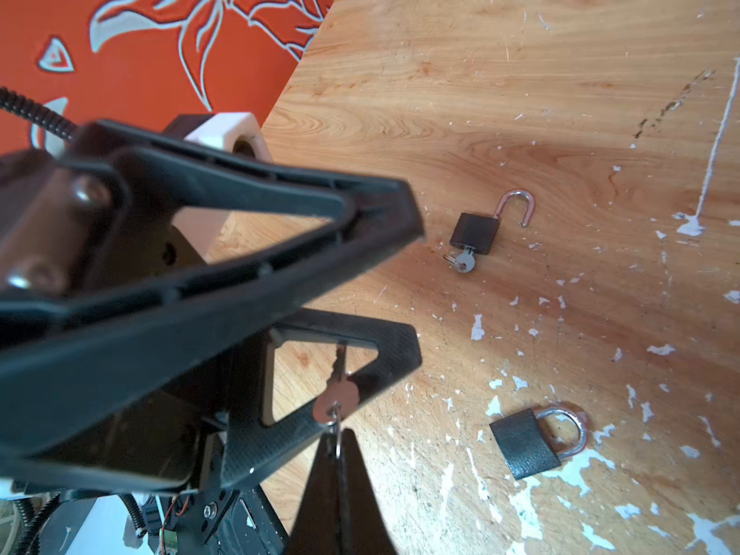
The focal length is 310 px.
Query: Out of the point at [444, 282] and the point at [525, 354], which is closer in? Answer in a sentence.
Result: Looking at the point at [444, 282] and the point at [525, 354], the camera sits closer to the point at [525, 354].
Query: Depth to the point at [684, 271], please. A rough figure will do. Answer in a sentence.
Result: The point at [684, 271] has a depth from the camera of 8 in.
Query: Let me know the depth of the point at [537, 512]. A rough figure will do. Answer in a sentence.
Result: Looking through the camera, the point at [537, 512] is about 8 in away.
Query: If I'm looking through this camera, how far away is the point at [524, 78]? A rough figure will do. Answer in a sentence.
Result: Seen from the camera, the point at [524, 78] lies at a depth of 12 in.
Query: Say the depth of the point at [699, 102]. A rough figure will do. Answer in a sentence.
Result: Seen from the camera, the point at [699, 102] lies at a depth of 9 in.
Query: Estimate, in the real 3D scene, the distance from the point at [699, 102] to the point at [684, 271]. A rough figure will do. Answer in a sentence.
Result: Taking depth into account, the point at [699, 102] and the point at [684, 271] are 5 in apart.
